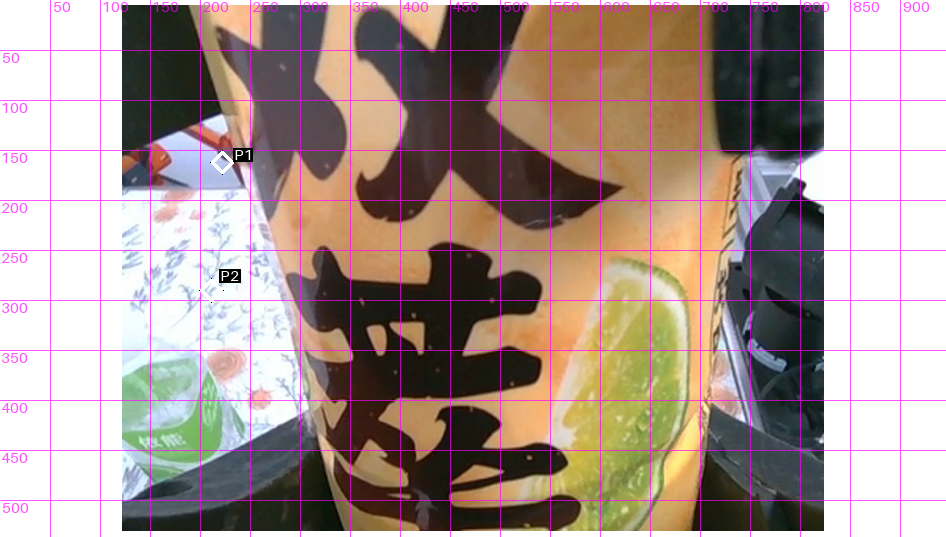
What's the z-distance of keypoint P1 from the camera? 79.9 cm
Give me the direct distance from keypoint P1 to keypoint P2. 25.0 cm
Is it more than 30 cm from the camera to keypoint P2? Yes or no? yes
